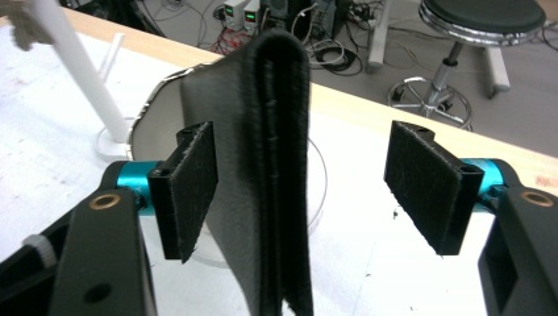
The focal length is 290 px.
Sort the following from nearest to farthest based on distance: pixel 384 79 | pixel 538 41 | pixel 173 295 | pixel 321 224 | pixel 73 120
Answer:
pixel 173 295
pixel 321 224
pixel 73 120
pixel 384 79
pixel 538 41

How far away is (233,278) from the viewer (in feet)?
0.751

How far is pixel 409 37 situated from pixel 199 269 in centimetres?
189.9

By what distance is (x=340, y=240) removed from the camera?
0.820ft

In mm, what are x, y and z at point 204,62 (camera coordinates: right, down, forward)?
(-112, -145, 434)

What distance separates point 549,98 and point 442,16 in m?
0.989

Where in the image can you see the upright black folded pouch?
[263,163]

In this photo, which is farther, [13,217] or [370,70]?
[370,70]

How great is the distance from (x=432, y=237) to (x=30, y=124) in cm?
43.5

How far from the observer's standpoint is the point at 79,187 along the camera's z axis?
28.5 cm

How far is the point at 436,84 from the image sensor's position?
107.0 cm

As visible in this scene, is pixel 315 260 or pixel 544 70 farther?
pixel 544 70

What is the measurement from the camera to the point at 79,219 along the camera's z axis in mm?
62

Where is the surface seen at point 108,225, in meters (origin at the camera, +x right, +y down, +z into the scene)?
(-0.036, 0.014, 0.060)

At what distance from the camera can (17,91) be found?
38.1 centimetres

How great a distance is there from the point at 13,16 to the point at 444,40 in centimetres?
201.0

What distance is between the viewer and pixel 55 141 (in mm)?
325

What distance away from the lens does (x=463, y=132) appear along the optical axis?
1.174 ft
